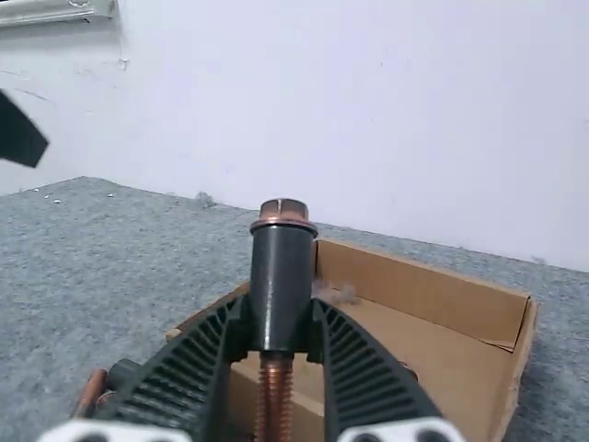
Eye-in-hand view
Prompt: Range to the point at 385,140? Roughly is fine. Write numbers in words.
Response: Forty-six centimetres.

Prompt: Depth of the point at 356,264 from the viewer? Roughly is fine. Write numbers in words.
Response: Thirty-three centimetres.

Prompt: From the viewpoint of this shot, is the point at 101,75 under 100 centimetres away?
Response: Yes.

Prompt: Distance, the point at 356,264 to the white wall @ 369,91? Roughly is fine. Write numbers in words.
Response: Twenty-two centimetres.

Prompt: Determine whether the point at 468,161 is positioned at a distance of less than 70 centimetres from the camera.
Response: Yes.

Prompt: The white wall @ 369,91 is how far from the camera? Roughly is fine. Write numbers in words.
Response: Forty-five centimetres.

